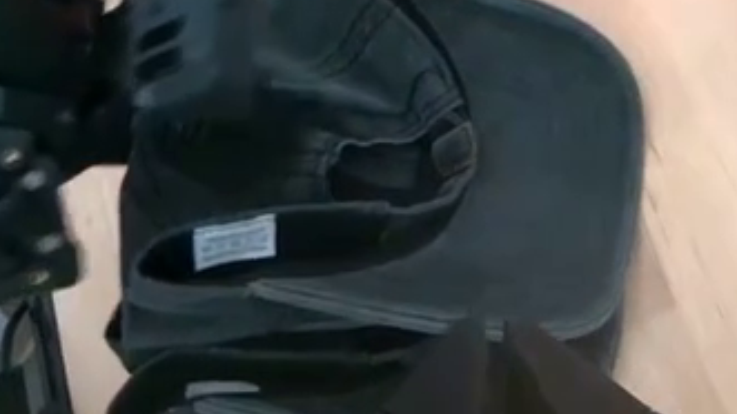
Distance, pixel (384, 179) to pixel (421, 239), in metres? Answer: 0.042
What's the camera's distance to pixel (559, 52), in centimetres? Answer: 31.2
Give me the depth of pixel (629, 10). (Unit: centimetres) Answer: 32.7
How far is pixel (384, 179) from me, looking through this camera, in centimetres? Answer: 32.1
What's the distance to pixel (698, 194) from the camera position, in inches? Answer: 11.7
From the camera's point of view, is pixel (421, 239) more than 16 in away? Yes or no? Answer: no
